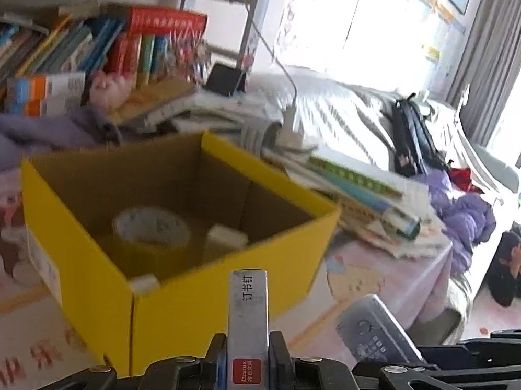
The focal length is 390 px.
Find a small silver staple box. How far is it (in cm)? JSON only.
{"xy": [247, 331], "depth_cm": 12.7}
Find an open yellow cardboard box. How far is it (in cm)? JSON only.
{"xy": [197, 300], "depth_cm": 26.6}
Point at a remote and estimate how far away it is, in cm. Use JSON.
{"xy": [375, 331], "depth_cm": 21.2}
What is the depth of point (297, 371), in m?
0.10
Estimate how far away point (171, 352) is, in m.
0.28
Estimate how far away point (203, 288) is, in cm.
26.3
